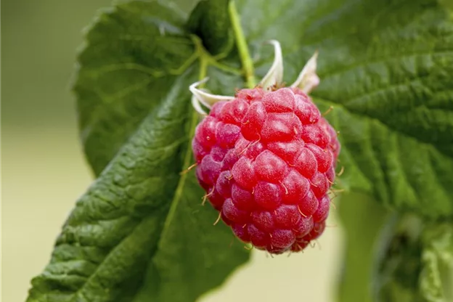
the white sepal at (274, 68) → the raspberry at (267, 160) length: 19 mm
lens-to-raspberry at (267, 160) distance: 123 mm
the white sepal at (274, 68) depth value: 137 mm
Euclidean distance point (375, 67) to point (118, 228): 51 mm
